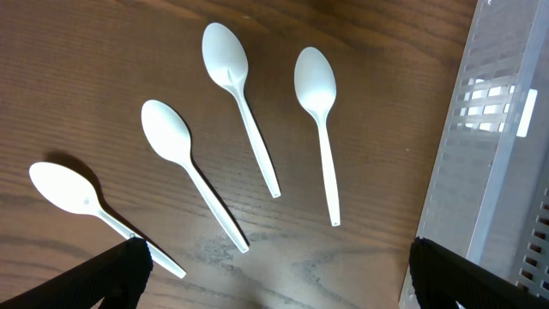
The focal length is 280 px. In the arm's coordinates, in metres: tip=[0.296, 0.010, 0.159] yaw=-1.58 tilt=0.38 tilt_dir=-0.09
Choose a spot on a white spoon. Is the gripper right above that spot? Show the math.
White spoon: pixel (313, 74)
Where the gripper would land: (269, 175)
Gap right in the picture ≈ 0.039 m
Gap up in the picture ≈ 0.094 m
Picture right, in the arm's axes = (cos(yaw), sin(yaw)) = (cos(-1.58), sin(-1.58)) = (-0.009, -1.000)
Picture up, in the arm's axes = (-sin(yaw), cos(yaw)) = (1.000, -0.009)
Move = gap right × picture right + gap up × picture up = 0.039 × (-0.009, -1.000) + 0.094 × (1.000, -0.009) = (0.094, -0.040) m
New position = tip + move = (0.296, 0.010) + (0.094, -0.040) = (0.390, -0.030) m
Length of the move = √(0.094² + (-0.040)²) = 0.102 m
Lined up (within 0.02 m)? 0.102 ≥ 0.02, so no
